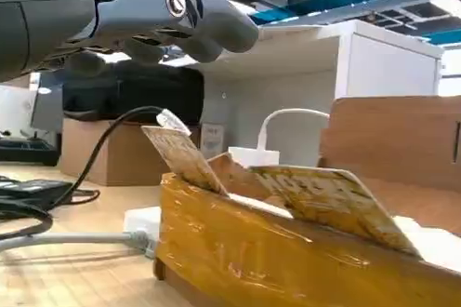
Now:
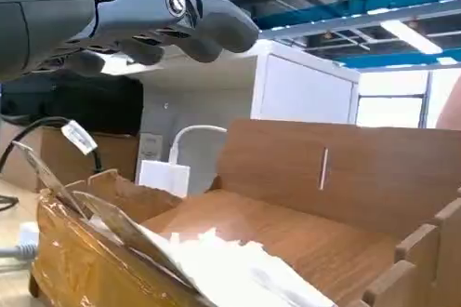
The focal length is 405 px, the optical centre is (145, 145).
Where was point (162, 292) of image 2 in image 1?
[365, 262]
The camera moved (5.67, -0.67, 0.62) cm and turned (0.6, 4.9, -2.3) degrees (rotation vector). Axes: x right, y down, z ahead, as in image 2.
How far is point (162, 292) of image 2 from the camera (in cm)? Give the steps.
Match in image 1: (365, 262)
Lens distortion: small
Without the rotation = (365, 262) rotated by (-0.6, -4.9, 2.3) degrees = (318, 269)
Parallax in x = 318 - 162 = 156 px
Pixels from centre = 318 - 145 = 173 px
Depth = (focal length * move right - pixels from centre * move ahead) / parallax = (405 * 5.67 - 173 * 0.62) / 156 = (2296.35 - 107.26) / 156 = 2189.09 / 156 = 14.0 cm
